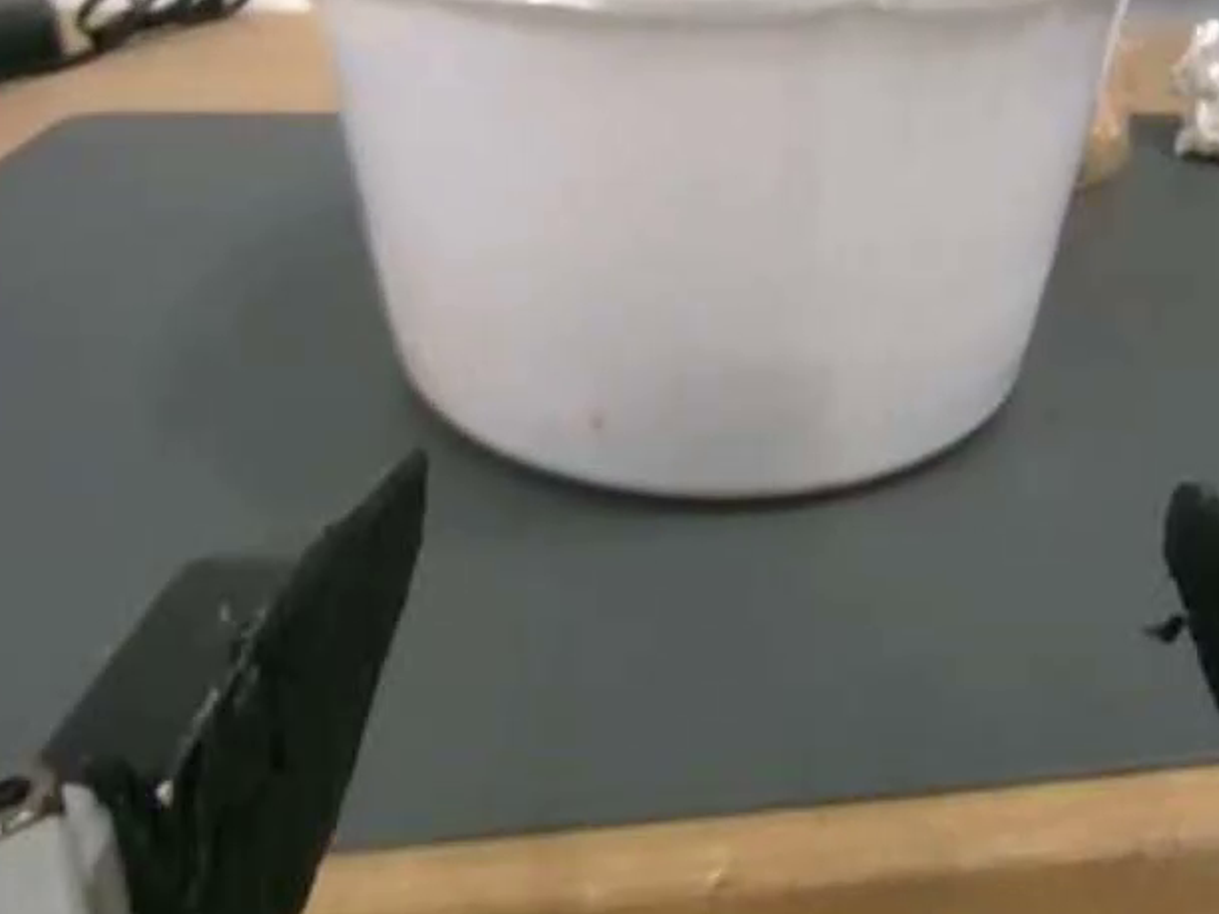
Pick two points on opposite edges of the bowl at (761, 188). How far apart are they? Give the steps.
Physical size: about 17.1 cm
Edges: (352, 169), (1068, 203)
Apparent size = sqrt((1068 - 352)^2 + (203 - 169)^2) = 717 px
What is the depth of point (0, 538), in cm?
20.5
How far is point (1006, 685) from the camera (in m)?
0.187
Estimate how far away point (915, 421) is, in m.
0.231
